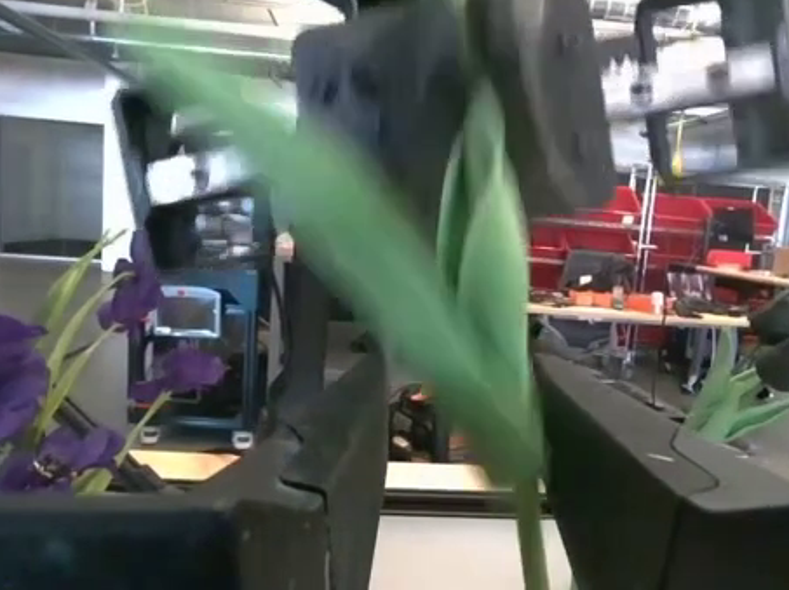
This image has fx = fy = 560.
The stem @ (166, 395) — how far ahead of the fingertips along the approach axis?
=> 13.7 cm
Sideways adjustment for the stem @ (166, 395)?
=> 12.8 cm to the left
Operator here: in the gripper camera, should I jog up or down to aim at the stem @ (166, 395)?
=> down
